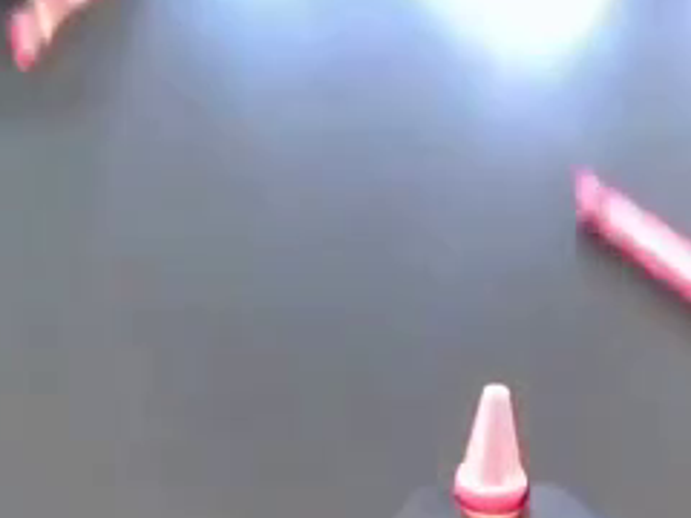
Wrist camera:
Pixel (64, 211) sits 37 centimetres from the camera.
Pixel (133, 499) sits 27 centimetres from the camera.
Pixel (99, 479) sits 27 centimetres from the camera.
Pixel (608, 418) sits 26 centimetres from the camera.
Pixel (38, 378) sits 31 centimetres from the camera.
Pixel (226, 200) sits 35 centimetres from the camera.
